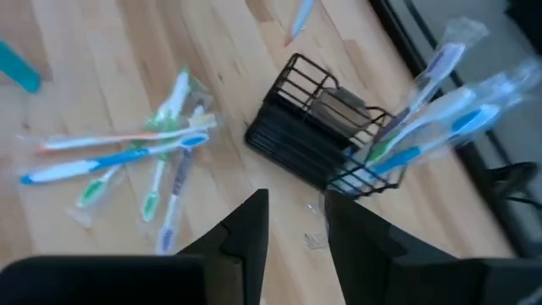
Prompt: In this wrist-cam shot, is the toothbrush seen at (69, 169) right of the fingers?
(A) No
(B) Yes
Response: A

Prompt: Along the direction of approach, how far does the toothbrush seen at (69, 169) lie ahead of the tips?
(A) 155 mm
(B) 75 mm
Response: A

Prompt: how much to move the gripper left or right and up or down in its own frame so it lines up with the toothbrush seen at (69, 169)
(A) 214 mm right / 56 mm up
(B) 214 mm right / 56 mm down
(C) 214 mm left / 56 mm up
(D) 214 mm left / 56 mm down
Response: D

